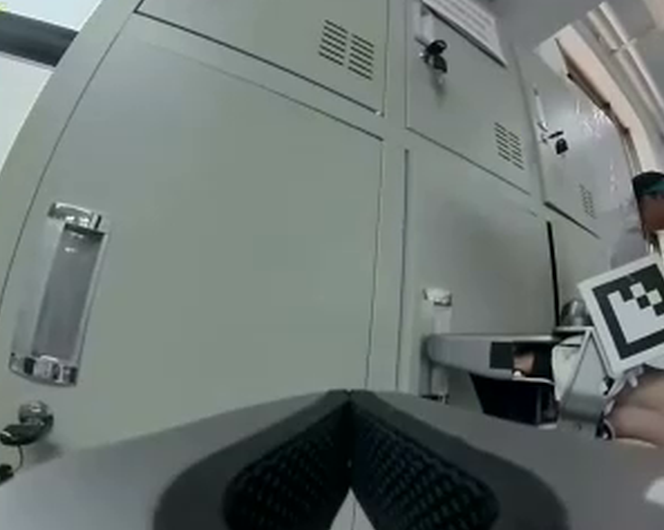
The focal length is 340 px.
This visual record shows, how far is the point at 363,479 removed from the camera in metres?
0.102

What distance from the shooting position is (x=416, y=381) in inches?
11.49

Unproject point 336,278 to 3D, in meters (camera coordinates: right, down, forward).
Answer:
(0.003, 0.011, 0.273)

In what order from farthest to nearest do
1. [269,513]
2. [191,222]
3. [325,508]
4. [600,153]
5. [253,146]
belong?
[600,153] → [253,146] → [191,222] → [325,508] → [269,513]

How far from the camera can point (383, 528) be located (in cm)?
9.2

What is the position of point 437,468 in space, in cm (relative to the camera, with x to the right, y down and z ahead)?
(2.4, 4.8, 7.2)

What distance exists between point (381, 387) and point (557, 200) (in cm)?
46.1

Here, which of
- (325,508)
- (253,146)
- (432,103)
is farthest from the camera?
(432,103)

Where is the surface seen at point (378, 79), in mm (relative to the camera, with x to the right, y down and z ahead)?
(51, -208, 341)

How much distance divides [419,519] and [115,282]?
0.680ft

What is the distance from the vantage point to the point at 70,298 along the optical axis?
0.182m

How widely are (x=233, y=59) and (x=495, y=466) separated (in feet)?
1.063

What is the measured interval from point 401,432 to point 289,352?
0.548ft

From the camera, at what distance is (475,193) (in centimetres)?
38.4

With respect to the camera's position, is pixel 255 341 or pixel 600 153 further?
pixel 600 153

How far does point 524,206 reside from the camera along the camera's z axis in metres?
0.437

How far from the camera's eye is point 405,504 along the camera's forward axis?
0.082m

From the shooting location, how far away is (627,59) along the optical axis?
337.1 cm

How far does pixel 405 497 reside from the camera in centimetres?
8.2

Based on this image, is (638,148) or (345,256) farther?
(638,148)

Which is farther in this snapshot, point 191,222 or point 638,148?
point 638,148

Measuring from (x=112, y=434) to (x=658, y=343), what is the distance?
0.344 m

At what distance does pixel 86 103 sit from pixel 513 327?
471 millimetres
